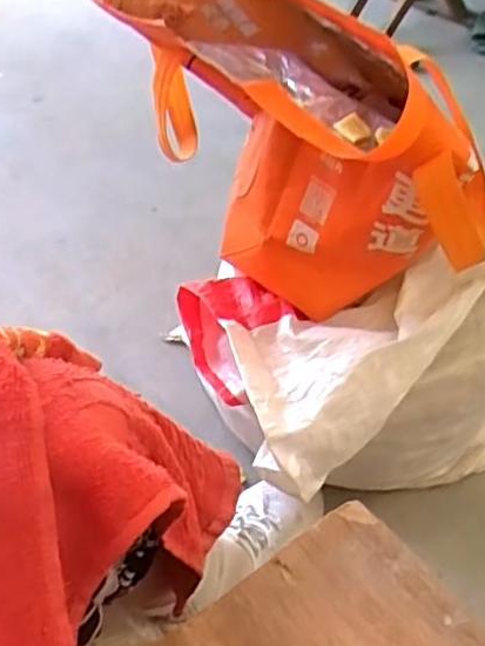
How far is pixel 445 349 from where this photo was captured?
621 mm

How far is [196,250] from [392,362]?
1.946ft

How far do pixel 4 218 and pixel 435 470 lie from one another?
80.8 centimetres

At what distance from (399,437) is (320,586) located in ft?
0.894

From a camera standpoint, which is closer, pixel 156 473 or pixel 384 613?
pixel 156 473

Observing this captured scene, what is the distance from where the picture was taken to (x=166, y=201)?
4.037 ft

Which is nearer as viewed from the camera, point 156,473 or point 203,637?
point 156,473

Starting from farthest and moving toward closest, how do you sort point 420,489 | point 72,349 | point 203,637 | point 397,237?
point 420,489
point 397,237
point 72,349
point 203,637

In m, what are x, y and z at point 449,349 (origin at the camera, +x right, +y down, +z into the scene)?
(0.179, 0.024, 0.623)

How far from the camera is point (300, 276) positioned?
616mm

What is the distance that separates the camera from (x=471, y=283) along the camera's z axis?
0.625m

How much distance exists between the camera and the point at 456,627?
386 millimetres

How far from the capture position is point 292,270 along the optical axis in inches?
24.29

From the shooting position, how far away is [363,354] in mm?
561

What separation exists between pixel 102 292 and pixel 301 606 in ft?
2.407

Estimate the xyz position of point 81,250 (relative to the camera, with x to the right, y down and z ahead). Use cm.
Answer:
(-24.9, -11.2, 110.4)

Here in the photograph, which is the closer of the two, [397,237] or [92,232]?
[397,237]

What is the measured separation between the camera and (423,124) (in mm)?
425

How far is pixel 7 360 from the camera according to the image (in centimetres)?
32.6

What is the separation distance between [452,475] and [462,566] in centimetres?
10.0

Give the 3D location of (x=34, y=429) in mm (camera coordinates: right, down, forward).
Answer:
(-93, 48, 316)

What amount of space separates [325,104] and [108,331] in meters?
0.593

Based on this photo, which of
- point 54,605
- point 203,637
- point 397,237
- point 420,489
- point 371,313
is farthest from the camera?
point 420,489
